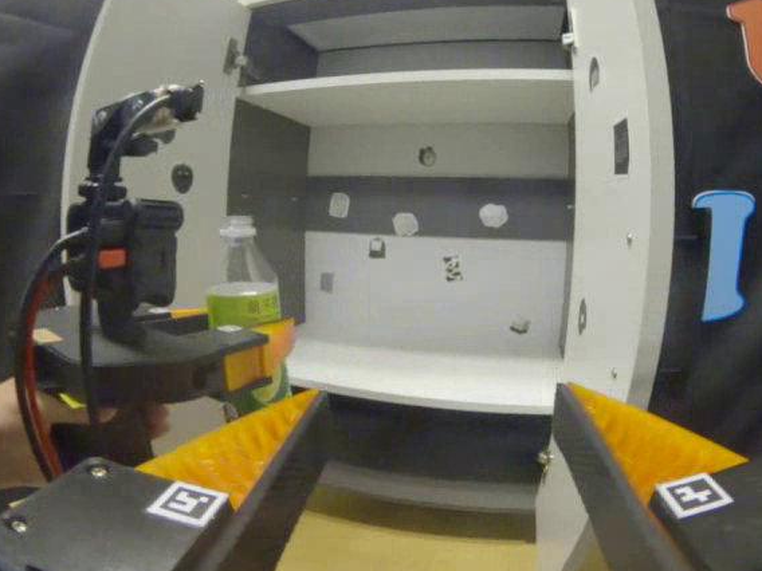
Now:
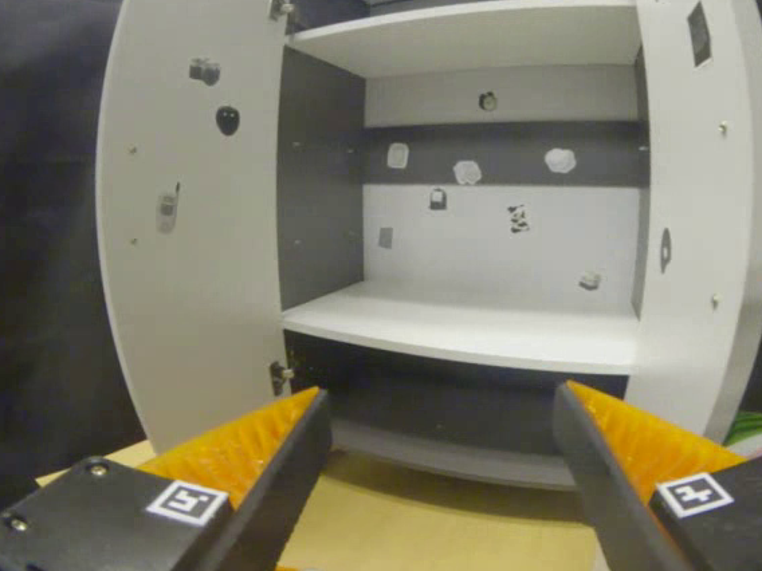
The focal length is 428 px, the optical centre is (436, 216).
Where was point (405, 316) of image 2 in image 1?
[344, 359]
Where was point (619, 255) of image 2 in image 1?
[546, 302]
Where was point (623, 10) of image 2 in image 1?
[561, 83]
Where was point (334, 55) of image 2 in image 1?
[283, 107]
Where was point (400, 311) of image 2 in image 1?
[339, 353]
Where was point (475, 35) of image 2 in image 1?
[420, 97]
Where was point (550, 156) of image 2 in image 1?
[484, 210]
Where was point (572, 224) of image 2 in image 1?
[503, 274]
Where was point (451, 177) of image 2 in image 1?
[390, 228]
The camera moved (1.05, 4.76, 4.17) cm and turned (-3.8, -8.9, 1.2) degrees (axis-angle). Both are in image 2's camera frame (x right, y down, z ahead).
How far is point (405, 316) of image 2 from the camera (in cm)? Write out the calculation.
In image 1: (344, 359)
Lens distortion: too large to triangulate
Depth by eye ~ 64.1 cm
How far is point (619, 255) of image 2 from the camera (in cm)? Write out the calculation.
In image 1: (546, 302)
Lens distortion: too large to triangulate
Depth by eye ~ 66.7 cm
